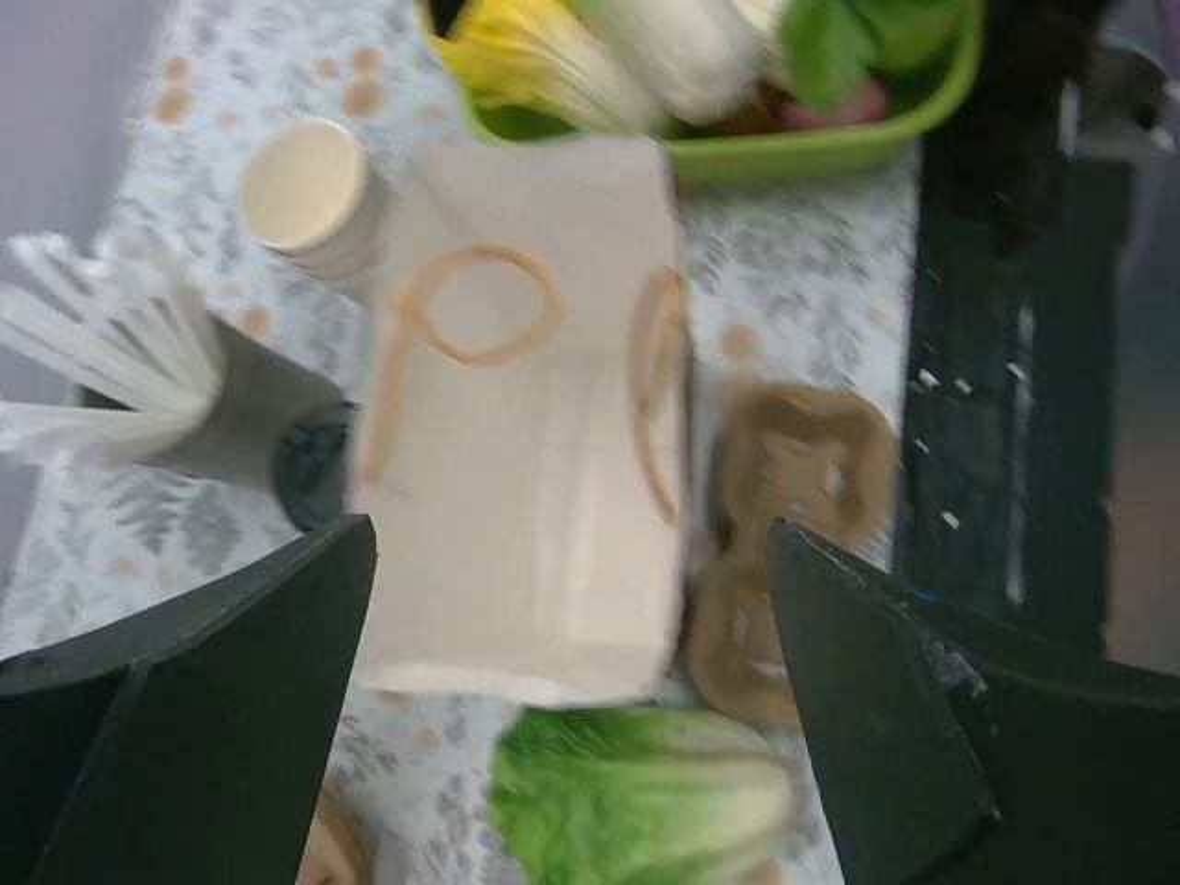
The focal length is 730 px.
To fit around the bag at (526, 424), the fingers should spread 12.2 cm.
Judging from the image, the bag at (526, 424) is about 21.0 cm long.
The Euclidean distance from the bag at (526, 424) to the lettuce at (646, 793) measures 24.6 cm.
